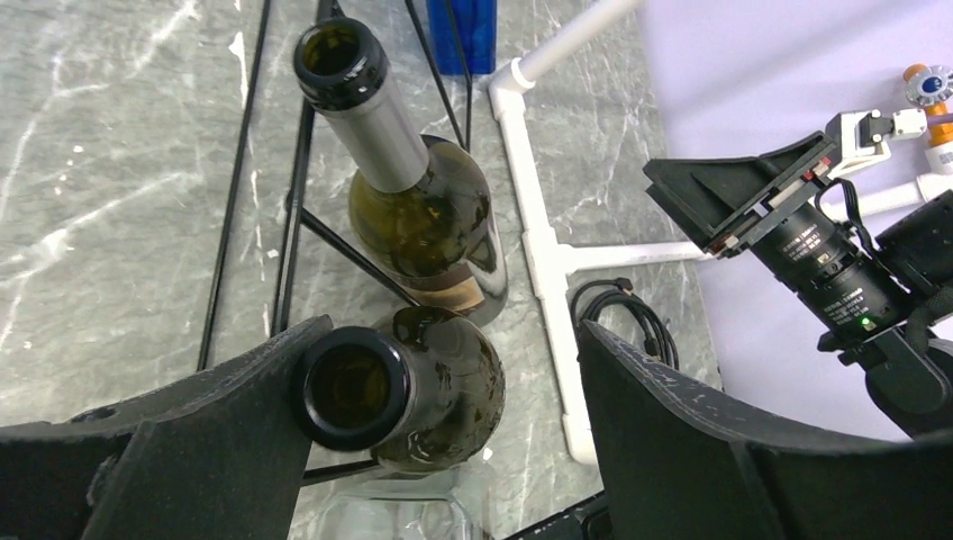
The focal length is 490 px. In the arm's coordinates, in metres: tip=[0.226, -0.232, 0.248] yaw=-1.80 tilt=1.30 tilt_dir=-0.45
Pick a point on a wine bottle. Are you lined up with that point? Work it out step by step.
Wine bottle: at (418, 205)
Going straight down, the gripper lands at: (249, 387)
Error right in the picture ≈ 0.014 m
Error up in the picture ≈ 0.067 m
Picture right, in the arm's axes = (cos(yaw), sin(yaw)) = (cos(-1.80), sin(-1.80)) = (-0.227, -0.974)
Picture up, in the arm's axes = (-sin(yaw), cos(yaw)) = (0.974, -0.227)
Move = error right × picture right + error up × picture up = 0.014 × (-0.227, -0.974) + 0.067 × (0.974, -0.227) = (0.062, -0.029) m
Goal = tip + move = (0.226, -0.232) + (0.062, -0.029) = (0.288, -0.261) m
Distance to move = √(0.062² + (-0.029)²) = 0.068 m
Lined up (within 0.02 m)? 0.068 ≥ 0.02, so no
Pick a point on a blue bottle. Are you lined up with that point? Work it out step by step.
Blue bottle: at (474, 38)
Going straight down, the gripper lands at: (249, 387)
Error right in the picture ≈ 0.124 m
Error up in the picture ≈ 0.312 m
Picture right, in the arm's axes = (cos(yaw), sin(yaw)) = (cos(-1.80), sin(-1.80)) = (-0.227, -0.974)
Picture up, in the arm's axes = (-sin(yaw), cos(yaw)) = (0.974, -0.227)
Move = error right × picture right + error up × picture up = 0.124 × (-0.227, -0.974) + 0.312 × (0.974, -0.227) = (0.276, -0.192) m
Goal = tip + move = (0.226, -0.232) + (0.276, -0.192) = (0.502, -0.424) m
Distance to move = √(0.276² + (-0.192)²) = 0.336 m
Lined up (within 0.02 m)? 0.336 ≥ 0.02, so no
